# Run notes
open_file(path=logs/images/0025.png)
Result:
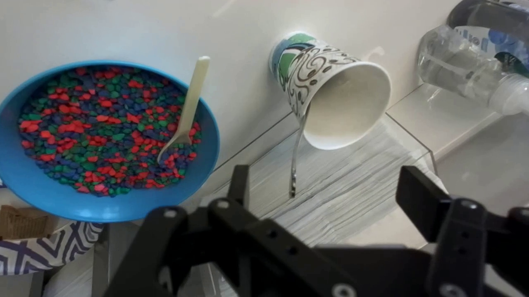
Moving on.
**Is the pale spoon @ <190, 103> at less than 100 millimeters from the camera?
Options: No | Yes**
No

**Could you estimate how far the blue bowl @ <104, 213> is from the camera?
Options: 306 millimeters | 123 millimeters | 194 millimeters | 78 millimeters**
306 millimeters

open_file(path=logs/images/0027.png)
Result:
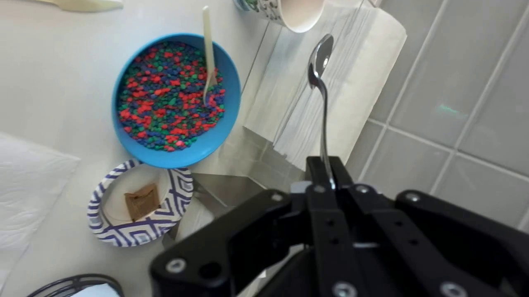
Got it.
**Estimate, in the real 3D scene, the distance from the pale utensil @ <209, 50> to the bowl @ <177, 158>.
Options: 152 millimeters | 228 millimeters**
152 millimeters

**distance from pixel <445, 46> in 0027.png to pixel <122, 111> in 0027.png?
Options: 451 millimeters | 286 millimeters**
451 millimeters

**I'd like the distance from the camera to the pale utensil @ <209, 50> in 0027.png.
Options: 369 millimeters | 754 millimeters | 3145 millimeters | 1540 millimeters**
369 millimeters

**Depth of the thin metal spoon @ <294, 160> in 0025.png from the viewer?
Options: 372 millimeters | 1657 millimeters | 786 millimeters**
372 millimeters

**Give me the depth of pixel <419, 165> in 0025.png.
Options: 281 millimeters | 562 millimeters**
281 millimeters

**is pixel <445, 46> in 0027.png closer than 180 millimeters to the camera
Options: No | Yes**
No

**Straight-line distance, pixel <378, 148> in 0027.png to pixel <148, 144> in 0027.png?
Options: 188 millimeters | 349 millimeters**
349 millimeters

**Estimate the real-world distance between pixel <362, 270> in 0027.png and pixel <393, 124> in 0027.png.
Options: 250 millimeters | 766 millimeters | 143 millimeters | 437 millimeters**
437 millimeters

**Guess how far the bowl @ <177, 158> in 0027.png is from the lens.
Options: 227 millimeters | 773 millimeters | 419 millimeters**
419 millimeters

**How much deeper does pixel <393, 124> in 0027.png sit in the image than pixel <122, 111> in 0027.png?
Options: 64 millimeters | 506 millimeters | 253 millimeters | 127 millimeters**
127 millimeters

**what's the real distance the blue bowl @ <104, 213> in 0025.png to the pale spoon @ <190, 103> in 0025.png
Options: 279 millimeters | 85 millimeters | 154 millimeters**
154 millimeters

